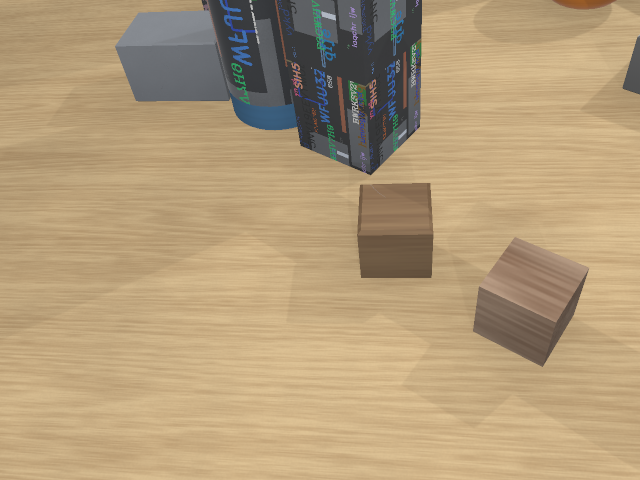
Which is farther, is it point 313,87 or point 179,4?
point 179,4

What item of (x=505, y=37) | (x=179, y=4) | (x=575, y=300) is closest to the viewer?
(x=575, y=300)

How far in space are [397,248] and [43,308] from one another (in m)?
0.15

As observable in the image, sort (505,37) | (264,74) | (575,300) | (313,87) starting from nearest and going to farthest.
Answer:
(575,300) → (313,87) → (264,74) → (505,37)

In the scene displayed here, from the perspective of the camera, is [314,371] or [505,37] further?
[505,37]

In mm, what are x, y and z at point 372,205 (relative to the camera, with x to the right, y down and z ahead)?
(20, -13, 239)

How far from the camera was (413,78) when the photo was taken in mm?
287

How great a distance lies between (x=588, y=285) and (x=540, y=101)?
0.12 m

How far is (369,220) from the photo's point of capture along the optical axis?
234 millimetres

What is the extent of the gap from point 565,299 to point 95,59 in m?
0.33

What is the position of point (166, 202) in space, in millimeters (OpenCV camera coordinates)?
(-74, -18, 296)

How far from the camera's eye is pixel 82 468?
0.21 m

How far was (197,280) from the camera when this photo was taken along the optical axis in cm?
26.0

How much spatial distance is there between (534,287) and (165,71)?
9.20 inches

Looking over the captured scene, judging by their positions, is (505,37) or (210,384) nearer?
(210,384)

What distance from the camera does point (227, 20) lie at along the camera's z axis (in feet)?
0.94

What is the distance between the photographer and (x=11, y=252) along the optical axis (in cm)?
28.4

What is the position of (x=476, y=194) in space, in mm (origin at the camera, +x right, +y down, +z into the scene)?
(71, -21, 278)

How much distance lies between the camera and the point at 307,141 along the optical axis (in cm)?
30.8

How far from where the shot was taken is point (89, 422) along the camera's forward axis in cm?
22.0

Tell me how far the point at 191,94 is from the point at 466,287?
19.7 centimetres

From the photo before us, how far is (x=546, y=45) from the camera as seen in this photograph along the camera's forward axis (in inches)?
13.92

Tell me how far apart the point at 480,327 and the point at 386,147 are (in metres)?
0.11
